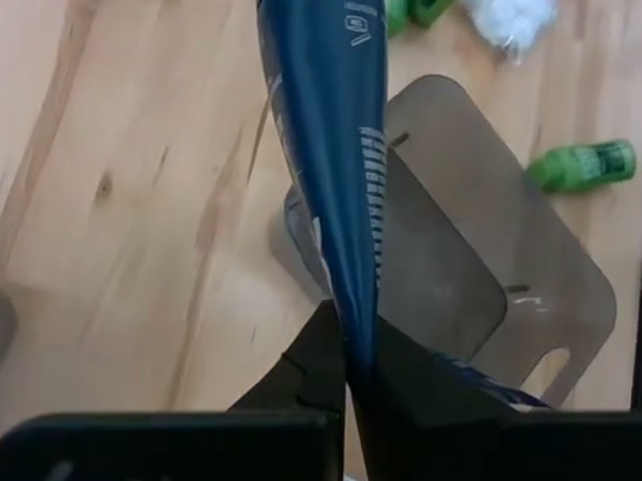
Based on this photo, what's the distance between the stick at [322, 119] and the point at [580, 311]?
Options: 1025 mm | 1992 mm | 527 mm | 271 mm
271 mm
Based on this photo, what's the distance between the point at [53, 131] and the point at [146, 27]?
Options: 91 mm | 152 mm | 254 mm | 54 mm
91 mm
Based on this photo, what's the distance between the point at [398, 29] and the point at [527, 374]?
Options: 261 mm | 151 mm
261 mm
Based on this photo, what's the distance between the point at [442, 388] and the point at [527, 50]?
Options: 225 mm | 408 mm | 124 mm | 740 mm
408 mm
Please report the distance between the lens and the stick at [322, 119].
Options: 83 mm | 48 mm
83 mm
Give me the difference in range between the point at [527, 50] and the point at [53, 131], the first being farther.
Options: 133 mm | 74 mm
133 mm
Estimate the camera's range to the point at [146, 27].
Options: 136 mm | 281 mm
281 mm
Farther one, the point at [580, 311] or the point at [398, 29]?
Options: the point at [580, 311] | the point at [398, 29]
the point at [398, 29]
